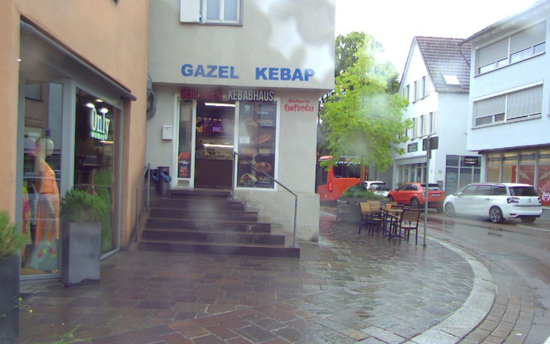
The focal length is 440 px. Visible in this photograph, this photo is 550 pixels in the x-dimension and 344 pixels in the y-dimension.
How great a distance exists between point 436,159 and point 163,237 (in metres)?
24.3

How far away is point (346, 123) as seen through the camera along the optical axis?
14905mm

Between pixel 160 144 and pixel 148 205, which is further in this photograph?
pixel 160 144

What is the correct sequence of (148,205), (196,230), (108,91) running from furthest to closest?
(148,205), (196,230), (108,91)

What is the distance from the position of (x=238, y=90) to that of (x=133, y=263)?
179 inches

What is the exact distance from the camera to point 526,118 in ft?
67.7

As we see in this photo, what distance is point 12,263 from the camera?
538cm

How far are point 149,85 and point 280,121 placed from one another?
10.5 ft

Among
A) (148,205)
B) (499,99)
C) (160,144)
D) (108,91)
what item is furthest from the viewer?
(499,99)

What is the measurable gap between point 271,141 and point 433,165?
21159 mm

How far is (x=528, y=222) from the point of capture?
58.2 feet

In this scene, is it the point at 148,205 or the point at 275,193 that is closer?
the point at 148,205

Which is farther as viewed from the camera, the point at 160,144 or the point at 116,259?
the point at 160,144

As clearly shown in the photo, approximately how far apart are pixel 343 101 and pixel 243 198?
7879mm

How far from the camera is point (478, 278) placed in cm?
717

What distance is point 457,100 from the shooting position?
29.1 m

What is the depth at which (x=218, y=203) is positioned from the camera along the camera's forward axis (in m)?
9.08

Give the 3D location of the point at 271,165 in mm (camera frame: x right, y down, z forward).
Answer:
(-102, -153, 10346)

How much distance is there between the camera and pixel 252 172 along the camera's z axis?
1039cm

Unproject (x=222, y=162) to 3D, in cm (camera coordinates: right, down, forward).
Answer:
(-173, -30, 1406)

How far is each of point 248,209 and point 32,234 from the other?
13.6ft

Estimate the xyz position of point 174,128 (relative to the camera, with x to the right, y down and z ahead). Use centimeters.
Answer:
(-242, -99, 1037)

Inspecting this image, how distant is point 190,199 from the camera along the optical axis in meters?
9.11
